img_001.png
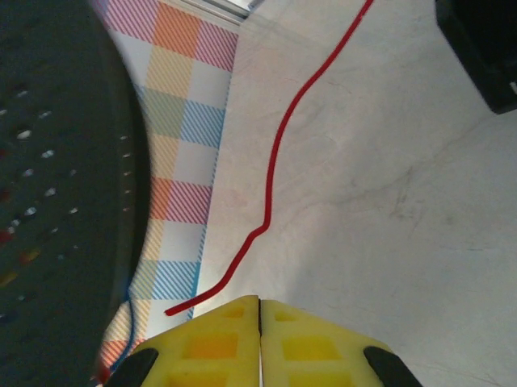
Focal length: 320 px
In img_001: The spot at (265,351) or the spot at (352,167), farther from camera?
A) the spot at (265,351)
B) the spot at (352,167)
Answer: B
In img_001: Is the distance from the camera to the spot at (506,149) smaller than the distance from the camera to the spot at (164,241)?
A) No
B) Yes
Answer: B
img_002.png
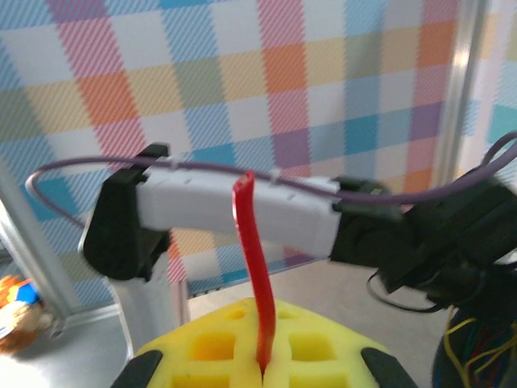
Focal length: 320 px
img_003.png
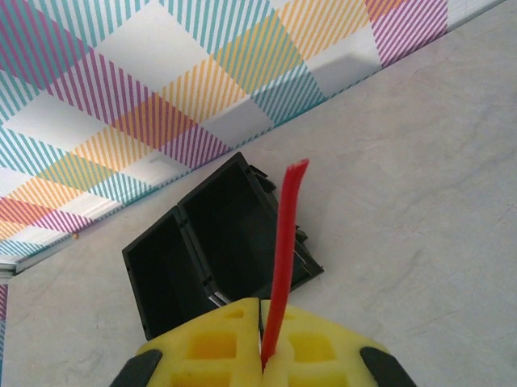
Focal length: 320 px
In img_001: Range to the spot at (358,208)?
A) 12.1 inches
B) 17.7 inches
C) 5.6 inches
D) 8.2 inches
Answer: A
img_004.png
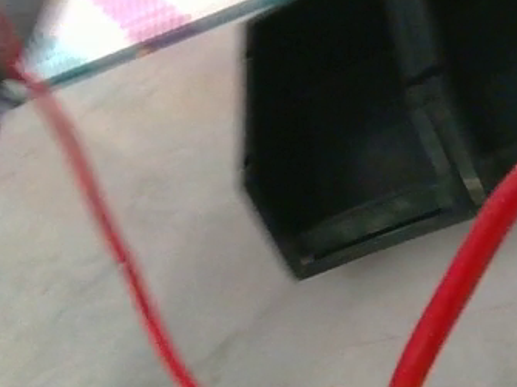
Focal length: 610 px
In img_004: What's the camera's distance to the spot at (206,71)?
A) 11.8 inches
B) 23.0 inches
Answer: B
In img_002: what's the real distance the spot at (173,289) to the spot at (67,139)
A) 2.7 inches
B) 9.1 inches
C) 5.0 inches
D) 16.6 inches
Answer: D
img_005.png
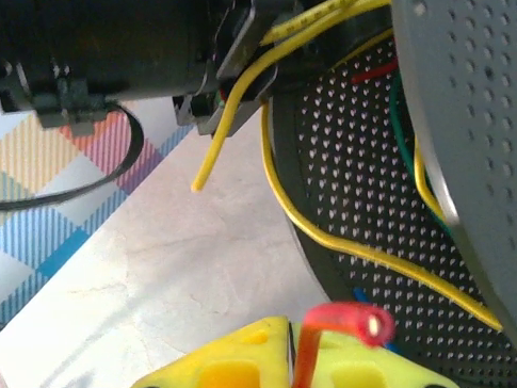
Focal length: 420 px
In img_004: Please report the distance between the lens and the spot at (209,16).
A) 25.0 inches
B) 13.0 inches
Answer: A
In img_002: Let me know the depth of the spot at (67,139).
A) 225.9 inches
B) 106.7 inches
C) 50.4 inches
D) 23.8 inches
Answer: D
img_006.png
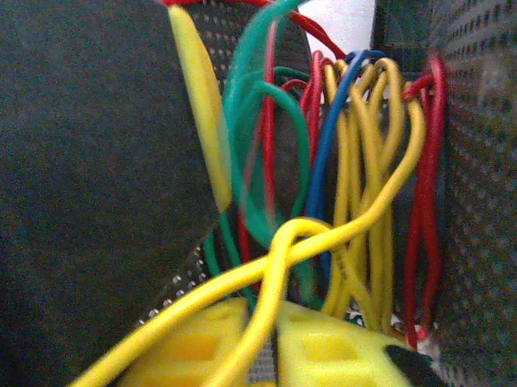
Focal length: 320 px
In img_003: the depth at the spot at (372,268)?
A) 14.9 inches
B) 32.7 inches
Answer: A
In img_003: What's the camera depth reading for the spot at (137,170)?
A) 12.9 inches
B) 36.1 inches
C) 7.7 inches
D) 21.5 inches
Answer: D
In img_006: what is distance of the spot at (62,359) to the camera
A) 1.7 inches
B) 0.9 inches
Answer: A
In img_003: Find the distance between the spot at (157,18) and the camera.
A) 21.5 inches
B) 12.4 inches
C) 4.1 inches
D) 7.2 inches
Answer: B
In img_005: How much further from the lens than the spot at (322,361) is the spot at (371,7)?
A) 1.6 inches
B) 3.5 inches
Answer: A
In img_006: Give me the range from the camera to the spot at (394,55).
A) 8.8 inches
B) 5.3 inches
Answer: A
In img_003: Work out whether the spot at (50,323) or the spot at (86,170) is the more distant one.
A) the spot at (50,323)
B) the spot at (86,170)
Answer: A
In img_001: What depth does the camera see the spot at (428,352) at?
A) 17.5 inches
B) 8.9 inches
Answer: B
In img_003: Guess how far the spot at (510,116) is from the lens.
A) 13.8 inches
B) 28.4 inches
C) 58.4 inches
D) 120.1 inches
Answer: A
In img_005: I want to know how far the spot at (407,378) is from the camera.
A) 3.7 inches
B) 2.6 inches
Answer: B
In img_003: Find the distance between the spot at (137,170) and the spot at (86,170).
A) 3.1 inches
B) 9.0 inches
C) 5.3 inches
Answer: A
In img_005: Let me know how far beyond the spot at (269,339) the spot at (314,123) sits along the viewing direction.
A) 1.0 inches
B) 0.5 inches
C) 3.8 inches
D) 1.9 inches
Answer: D
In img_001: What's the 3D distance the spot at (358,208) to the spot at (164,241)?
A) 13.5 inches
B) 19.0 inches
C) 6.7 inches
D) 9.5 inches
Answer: B
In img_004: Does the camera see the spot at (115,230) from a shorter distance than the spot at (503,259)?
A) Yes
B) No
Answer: B
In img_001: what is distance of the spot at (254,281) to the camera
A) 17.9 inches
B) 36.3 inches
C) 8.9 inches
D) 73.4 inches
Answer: A
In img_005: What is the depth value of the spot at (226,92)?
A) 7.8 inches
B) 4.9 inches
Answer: B
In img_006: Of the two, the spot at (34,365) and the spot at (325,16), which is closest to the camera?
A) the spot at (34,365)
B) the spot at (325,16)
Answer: A
